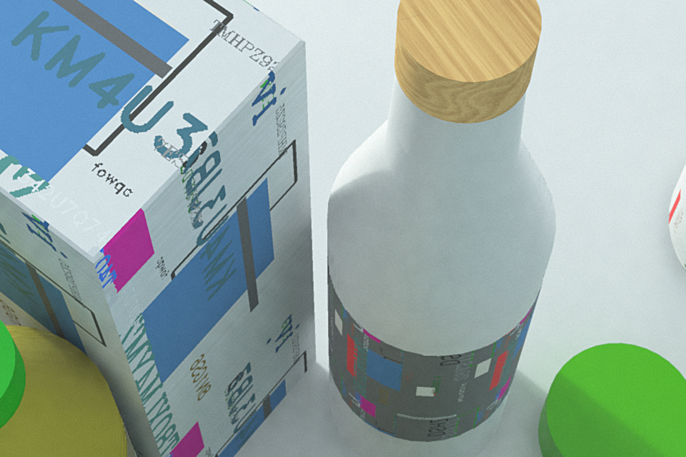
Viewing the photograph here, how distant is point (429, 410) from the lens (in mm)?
448

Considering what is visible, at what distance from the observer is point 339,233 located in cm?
39.0

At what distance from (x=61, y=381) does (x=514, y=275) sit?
0.115m

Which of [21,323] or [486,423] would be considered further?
[486,423]

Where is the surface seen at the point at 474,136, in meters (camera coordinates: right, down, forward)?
(0.028, -0.020, 0.330)

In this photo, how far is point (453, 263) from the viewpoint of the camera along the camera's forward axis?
37.1 cm

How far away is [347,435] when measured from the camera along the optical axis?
50.7 centimetres

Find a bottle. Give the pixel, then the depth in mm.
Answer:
(439, 238), 365 mm

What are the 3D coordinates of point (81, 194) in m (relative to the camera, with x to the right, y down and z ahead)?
(-0.056, -0.007, 0.327)

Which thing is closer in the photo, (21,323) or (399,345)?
(399,345)

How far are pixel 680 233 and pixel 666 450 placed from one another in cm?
8.2

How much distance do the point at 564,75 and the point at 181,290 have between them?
25.0 cm

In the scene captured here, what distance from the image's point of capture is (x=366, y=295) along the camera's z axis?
389 millimetres

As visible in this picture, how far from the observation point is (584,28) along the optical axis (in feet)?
1.930

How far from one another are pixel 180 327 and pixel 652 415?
181 mm

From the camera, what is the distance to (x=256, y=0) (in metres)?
0.593

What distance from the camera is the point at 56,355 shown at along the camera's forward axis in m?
0.382

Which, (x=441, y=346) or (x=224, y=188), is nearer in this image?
(x=224, y=188)
